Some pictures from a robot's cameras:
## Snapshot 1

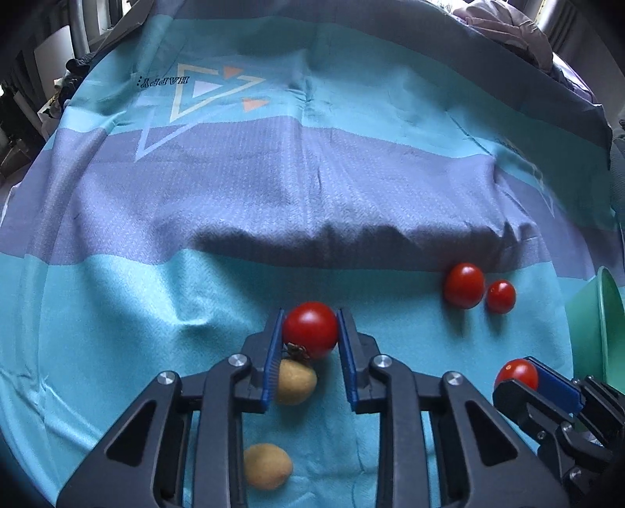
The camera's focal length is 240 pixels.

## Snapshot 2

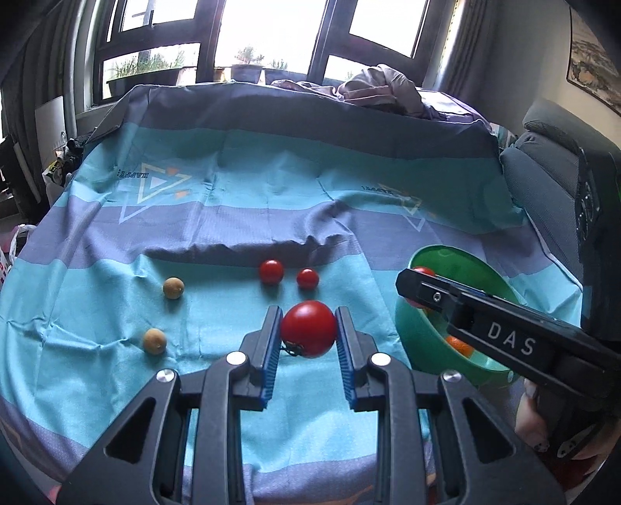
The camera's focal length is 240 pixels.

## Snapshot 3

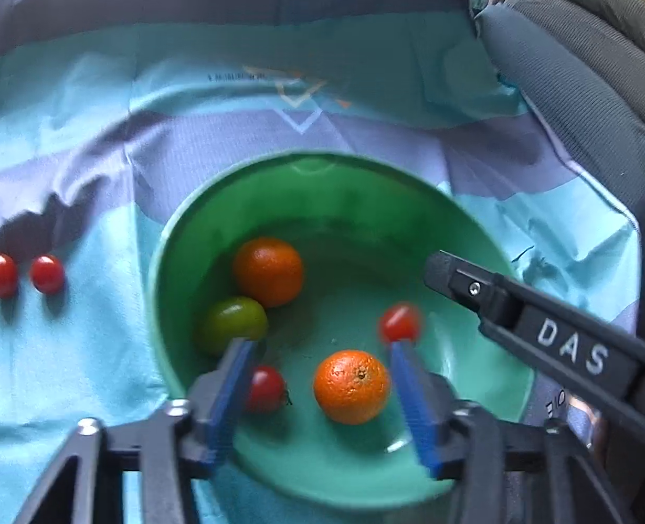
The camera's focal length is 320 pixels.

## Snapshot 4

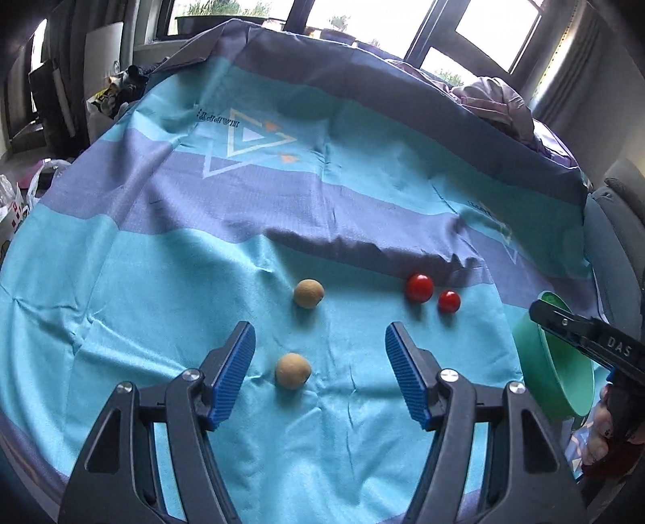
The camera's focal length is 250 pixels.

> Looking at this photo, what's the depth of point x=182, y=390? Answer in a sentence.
Point x=182, y=390 sits 64 mm from the camera.
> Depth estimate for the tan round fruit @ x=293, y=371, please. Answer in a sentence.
The z-distance from the camera to the tan round fruit @ x=293, y=371 is 162 mm.
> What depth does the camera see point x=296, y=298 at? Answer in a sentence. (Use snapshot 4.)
The camera depth at point x=296, y=298 is 211 mm.
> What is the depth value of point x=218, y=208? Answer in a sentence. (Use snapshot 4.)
Seen from the camera, point x=218, y=208 lies at a depth of 256 mm.
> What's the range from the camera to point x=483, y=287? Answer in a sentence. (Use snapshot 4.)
The z-distance from the camera to point x=483, y=287 is 277 mm.
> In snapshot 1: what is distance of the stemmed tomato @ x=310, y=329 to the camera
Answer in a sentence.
The camera is separated from the stemmed tomato @ x=310, y=329 by 105 mm.
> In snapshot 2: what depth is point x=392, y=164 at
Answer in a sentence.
The camera depth at point x=392, y=164 is 627 mm.
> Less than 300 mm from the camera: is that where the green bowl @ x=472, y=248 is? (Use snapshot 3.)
Yes
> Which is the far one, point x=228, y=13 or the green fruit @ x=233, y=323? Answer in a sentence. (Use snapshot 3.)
Between point x=228, y=13 and the green fruit @ x=233, y=323, the more distant from the lens is point x=228, y=13.
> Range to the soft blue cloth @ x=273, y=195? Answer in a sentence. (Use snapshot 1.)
The estimated depth of the soft blue cloth @ x=273, y=195 from the camera is 150 mm.
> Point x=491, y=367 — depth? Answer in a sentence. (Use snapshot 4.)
Looking through the camera, point x=491, y=367 is about 222 mm away.
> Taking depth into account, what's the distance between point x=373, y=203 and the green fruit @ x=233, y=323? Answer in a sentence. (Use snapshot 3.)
The real-world distance between point x=373, y=203 and the green fruit @ x=233, y=323 is approximately 132 mm.
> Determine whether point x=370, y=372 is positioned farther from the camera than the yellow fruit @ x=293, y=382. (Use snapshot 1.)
No
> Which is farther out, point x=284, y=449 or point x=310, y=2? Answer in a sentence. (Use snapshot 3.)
Comparing how far point x=284, y=449 and point x=310, y=2 are from the camera, the farther is point x=310, y=2.
